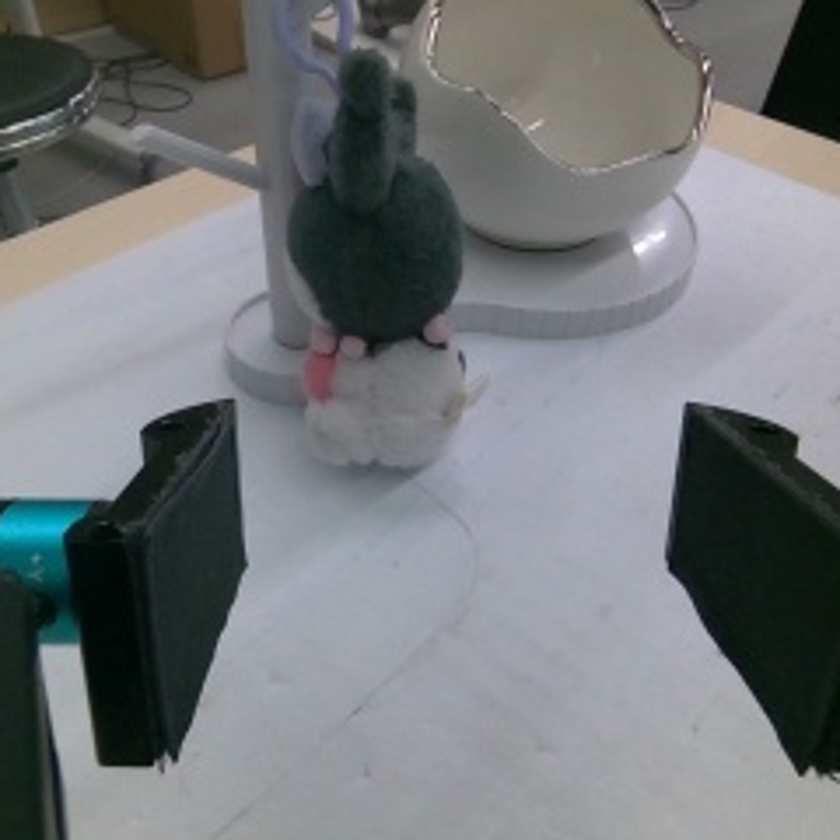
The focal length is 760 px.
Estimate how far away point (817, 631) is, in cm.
7.6
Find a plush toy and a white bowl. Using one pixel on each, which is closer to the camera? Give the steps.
Plush toy: at (372, 222), depth ≈ 21.8 cm
White bowl: at (561, 82), depth ≈ 37.4 cm
Comparison: 21.8 < 37.4
Closer to the camera: plush toy
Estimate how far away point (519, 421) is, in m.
0.29
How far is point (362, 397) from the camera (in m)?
0.25
